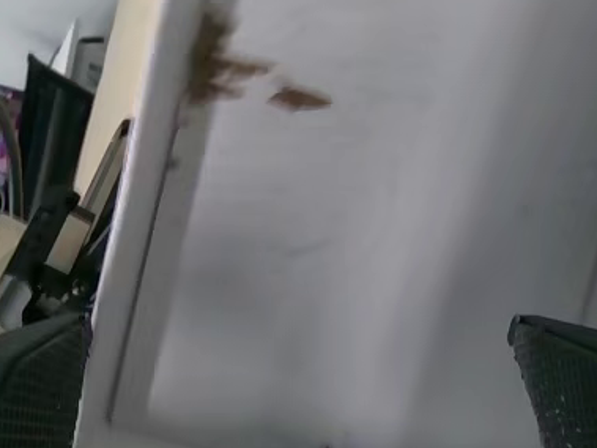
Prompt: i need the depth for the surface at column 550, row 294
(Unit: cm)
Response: I'd say 11.4 cm.

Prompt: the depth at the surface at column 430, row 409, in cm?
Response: About 11.5 cm from the camera.

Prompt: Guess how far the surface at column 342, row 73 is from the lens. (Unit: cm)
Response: That's 12.1 cm.

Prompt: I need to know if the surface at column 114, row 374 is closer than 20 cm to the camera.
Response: Yes

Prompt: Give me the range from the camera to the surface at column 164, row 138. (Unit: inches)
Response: About 4.8 in from the camera.

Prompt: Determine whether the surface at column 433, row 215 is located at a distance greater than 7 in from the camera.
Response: No

